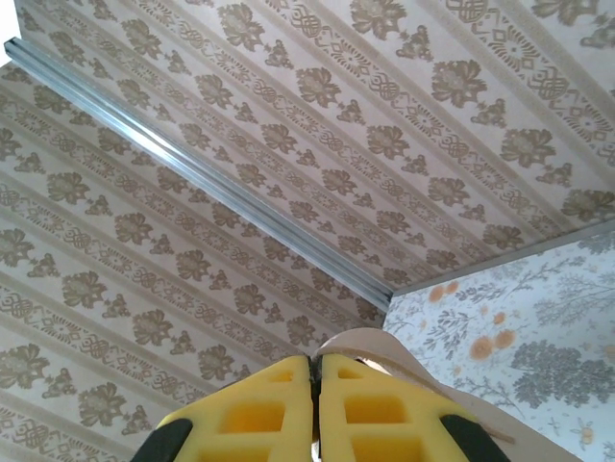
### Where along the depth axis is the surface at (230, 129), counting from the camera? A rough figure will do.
71 centimetres or so.

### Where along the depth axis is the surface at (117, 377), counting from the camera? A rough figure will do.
63 centimetres or so.

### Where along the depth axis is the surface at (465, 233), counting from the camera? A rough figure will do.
68 centimetres or so.

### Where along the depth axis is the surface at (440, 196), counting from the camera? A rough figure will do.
64 centimetres or so.

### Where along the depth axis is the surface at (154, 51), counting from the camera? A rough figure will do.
63 centimetres or so.

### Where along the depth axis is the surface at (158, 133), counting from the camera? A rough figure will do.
79 centimetres or so.

